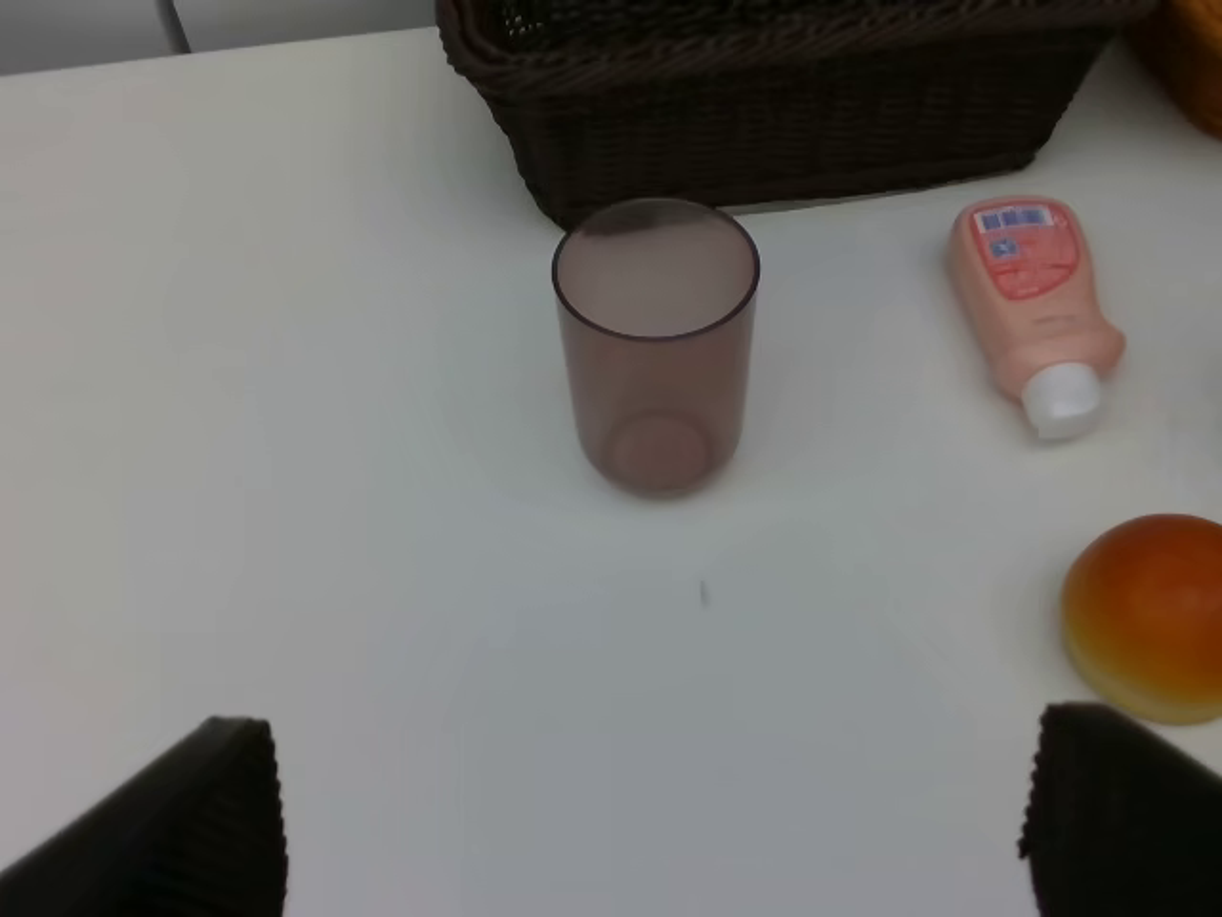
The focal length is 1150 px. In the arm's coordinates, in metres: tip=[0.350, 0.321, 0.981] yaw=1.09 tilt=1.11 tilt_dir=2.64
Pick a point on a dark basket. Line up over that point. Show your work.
Dark basket: at (762, 96)
Going straight down, the gripper lands: below the image
Error right in the image ≈ 0.062 m
Error up in the image ≈ 0.356 m
Image right, in the arm's axes = (cos(yaw), sin(yaw)) = (cos(1.09), sin(1.09)) = (0.462, 0.887)
Image up, in the arm's axes = (-sin(yaw), cos(yaw)) = (-0.887, 0.462)
Move = error right · image right + error up · image up = 0.062 · (0.462, 0.887) + 0.356 · (-0.887, 0.462) = (-0.287, 0.219) m
New position = tip + move = (0.350, 0.321) + (-0.287, 0.219) = (0.063, 0.540) m
Length of the move = √((-0.287)² + 0.219²) = 0.361 m
Lined up before the move (within 0.02 m)? 0.361 ≥ 0.02, so no
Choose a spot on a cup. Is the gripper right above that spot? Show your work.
Cup: at (655, 344)
Going straight down, the gripper lands: below the image
Error right in the image ≈ 0.013 m
Error up in the image ≈ 0.202 m
Image right, in the arm's axes = (cos(yaw), sin(yaw)) = (cos(1.09), sin(1.09)) = (0.462, 0.887)
Image up, in the arm's axes = (-sin(yaw), cos(yaw)) = (-0.887, 0.462)
Move = error right · image right + error up · image up = 0.013 · (0.462, 0.887) + 0.202 · (-0.887, 0.462) = (-0.173, 0.105) m
New position = tip + move = (0.350, 0.321) + (-0.173, 0.105) = (0.177, 0.426) m
Length of the move = √((-0.173)² + 0.105²) = 0.202 m
Lined up (within 0.02 m)? 0.202 ≥ 0.02, so no
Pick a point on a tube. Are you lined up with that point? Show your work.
Tube: at (1033, 306)
Going straight down, the gripper lands: below the image
Error right in the image ≈ 0.162 m
Error up in the image ≈ 0.273 m
Image right, in the arm's axes = (cos(yaw), sin(yaw)) = (cos(1.09), sin(1.09)) = (0.462, 0.887)
Image up, in the arm's axes = (-sin(yaw), cos(yaw)) = (-0.887, 0.462)
Move = error right · image right + error up · image up = 0.162 · (0.462, 0.887) + 0.273 · (-0.887, 0.462) = (-0.167, 0.270) m
New position = tip + move = (0.350, 0.321) + (-0.167, 0.270) = (0.183, 0.591) m
Length of the move = √((-0.167)² + 0.270²) = 0.317 m
Lined up (within 0.02 m)? 0.317 ≥ 0.02, so no
